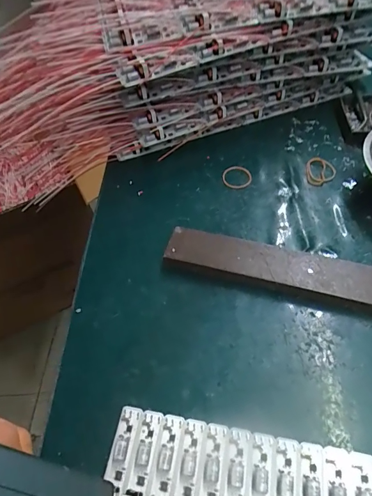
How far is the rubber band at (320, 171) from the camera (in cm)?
36.3
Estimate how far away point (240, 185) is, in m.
0.365
